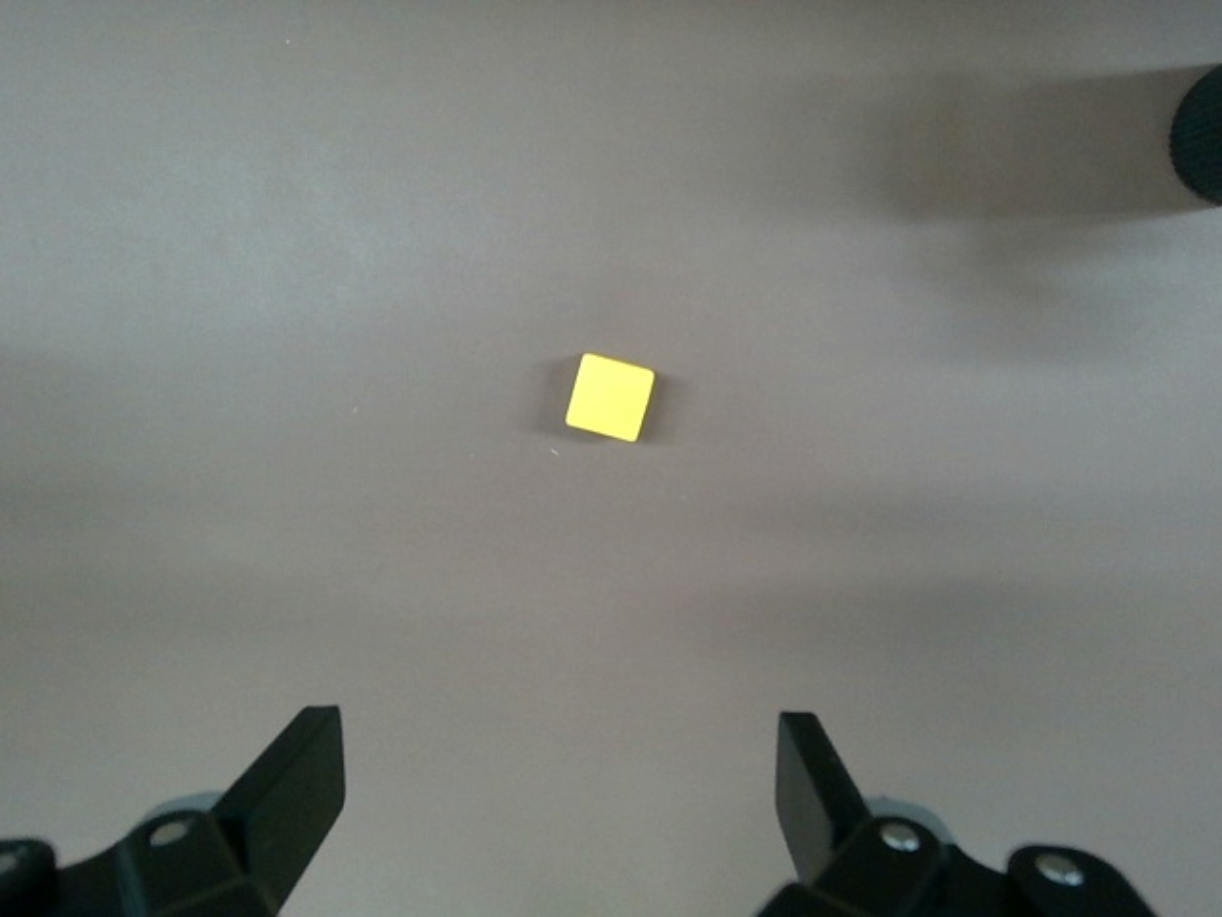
Tell me how wide the yellow block @ [608, 402] is. A rough figure will do.
5 cm.
In this picture, how far from the camera is the yellow block @ [608, 402]? A rough figure will do.
50 cm.
